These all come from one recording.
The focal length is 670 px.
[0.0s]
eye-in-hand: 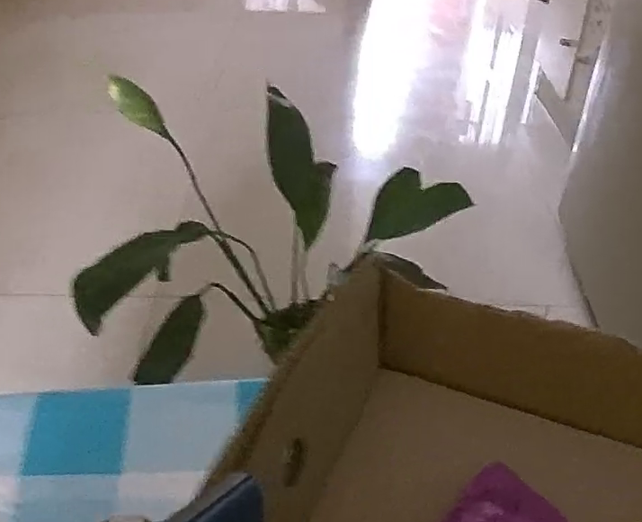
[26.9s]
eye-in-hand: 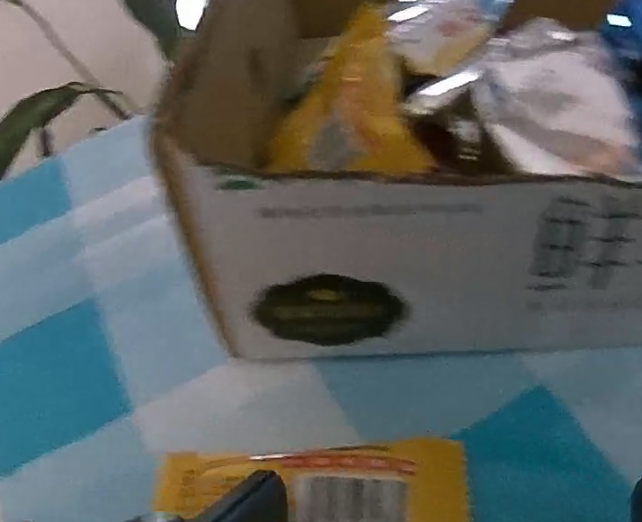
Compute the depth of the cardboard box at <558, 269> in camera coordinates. 6.4 inches
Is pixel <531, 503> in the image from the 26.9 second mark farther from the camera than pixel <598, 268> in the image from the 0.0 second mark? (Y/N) N
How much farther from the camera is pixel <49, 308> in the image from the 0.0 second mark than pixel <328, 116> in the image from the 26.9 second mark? 25.0 inches
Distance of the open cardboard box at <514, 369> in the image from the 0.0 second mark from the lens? 11.6 inches
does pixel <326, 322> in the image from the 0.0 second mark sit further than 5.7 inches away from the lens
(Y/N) Y
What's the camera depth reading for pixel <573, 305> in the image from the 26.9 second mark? 6.8 inches
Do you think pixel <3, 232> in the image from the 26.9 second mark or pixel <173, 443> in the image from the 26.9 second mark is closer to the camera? pixel <173, 443> in the image from the 26.9 second mark
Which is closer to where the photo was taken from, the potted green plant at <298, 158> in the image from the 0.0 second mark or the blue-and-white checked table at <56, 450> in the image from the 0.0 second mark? the blue-and-white checked table
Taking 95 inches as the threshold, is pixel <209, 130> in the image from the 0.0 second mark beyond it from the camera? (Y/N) N
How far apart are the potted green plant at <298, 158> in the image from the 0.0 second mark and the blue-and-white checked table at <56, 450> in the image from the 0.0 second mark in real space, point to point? 15.2 inches
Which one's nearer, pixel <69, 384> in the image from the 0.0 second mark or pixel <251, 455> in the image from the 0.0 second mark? pixel <251, 455> in the image from the 0.0 second mark
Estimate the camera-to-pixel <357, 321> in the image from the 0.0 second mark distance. 11.2 inches
